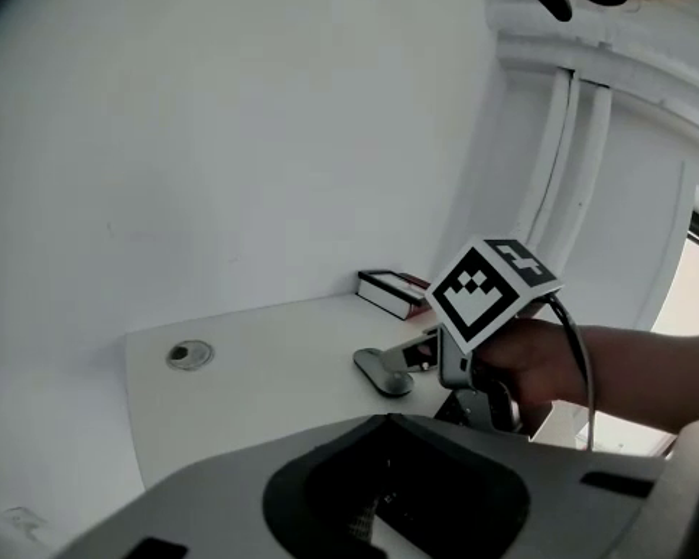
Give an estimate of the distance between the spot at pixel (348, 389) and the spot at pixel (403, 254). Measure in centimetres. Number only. 55.1
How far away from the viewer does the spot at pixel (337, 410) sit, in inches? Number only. 9.1
